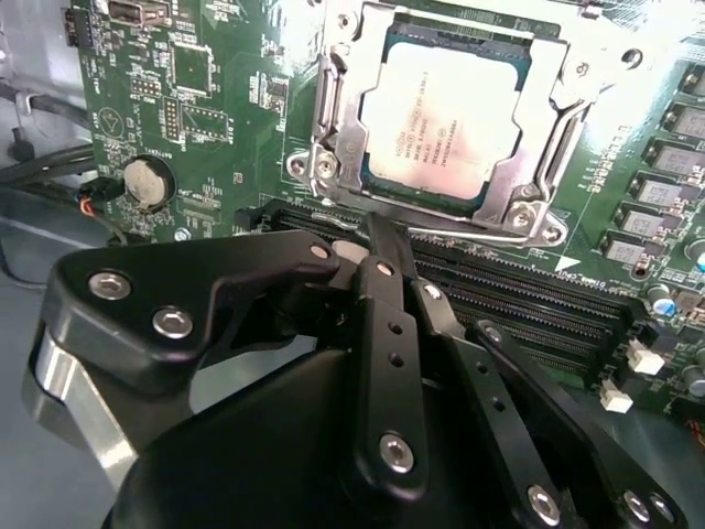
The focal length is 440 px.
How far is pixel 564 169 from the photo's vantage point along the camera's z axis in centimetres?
13.6

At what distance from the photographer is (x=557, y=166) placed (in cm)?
13.6

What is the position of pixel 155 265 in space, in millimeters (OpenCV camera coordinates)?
(-37, 1, 82)

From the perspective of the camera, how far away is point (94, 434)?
0.224 feet

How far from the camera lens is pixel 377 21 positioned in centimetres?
13.0

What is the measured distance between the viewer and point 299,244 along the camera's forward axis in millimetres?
113

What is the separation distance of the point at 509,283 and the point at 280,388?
0.114 m

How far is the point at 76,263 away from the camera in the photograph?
0.073 meters

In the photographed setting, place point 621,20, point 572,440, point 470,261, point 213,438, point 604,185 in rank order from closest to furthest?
1. point 213,438
2. point 572,440
3. point 621,20
4. point 604,185
5. point 470,261

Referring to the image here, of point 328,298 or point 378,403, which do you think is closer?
point 378,403

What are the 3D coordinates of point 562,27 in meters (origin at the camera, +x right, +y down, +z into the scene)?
(0.059, -0.065, 0.120)

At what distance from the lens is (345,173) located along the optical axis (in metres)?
0.155

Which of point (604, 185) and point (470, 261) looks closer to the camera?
point (604, 185)

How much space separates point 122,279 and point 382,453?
0.171ft

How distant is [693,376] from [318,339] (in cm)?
14.0

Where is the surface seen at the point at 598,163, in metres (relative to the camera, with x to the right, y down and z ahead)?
(0.078, -0.031, 0.137)

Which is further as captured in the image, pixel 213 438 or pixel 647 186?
pixel 647 186

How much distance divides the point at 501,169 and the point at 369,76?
5.1 cm

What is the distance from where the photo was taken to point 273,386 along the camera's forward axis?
0.249ft

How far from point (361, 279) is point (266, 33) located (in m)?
0.094

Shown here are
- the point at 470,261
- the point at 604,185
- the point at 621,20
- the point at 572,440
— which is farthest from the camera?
the point at 470,261

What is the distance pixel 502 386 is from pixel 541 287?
7.8cm

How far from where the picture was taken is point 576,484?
8.9 centimetres
